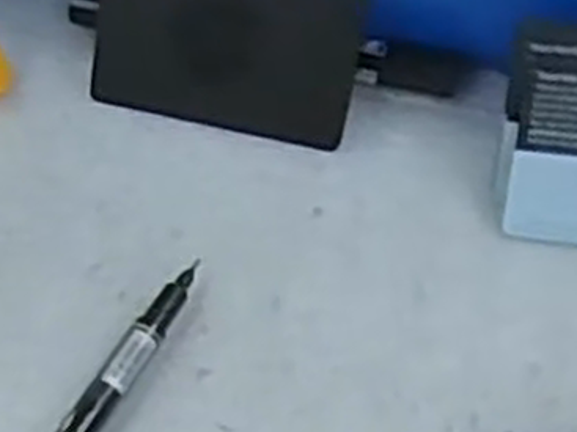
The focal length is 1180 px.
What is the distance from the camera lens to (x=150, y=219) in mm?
368

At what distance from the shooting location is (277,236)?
36.9 cm

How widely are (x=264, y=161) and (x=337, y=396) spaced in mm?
85

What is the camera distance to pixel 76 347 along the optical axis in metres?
0.342

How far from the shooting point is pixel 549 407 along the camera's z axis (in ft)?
1.117

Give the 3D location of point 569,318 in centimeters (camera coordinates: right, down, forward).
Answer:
(8.1, 3.0, 35.8)

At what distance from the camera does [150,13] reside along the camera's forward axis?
37.8cm

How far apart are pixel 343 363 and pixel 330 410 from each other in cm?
1.6

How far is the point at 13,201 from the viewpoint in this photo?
1.205 feet

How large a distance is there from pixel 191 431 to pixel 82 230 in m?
0.077

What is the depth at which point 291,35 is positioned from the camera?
1.227ft

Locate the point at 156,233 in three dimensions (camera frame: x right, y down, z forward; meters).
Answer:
(-0.041, 0.005, 0.365)

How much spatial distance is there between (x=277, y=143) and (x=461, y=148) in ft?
0.191

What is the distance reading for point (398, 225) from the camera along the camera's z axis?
374 mm

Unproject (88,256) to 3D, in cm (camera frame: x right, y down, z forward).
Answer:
(-6.1, 1.2, 35.8)

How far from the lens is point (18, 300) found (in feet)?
1.138

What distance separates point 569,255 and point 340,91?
8.6cm

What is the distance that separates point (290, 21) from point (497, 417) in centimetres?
13.4
